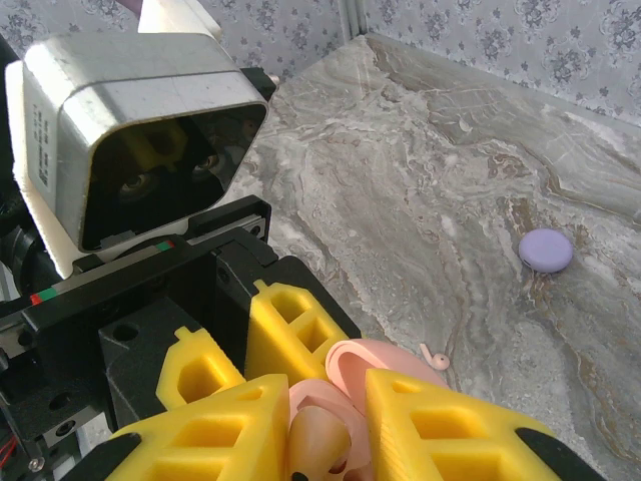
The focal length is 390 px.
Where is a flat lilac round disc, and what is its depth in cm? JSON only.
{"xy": [546, 250], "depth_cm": 39.8}
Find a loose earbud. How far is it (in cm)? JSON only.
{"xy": [436, 357], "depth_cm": 37.3}
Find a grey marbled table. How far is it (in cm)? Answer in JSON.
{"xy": [431, 170], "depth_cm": 51.9}
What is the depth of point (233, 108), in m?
0.080
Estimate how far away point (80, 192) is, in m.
0.072
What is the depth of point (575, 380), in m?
0.339
